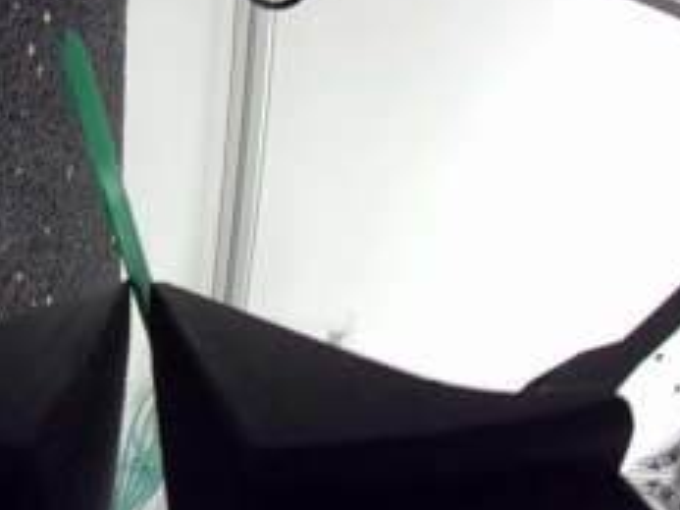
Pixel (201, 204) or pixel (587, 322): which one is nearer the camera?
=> pixel (201, 204)
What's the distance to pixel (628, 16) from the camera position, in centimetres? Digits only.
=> 67.0
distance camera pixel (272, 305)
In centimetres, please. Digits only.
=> 87.3
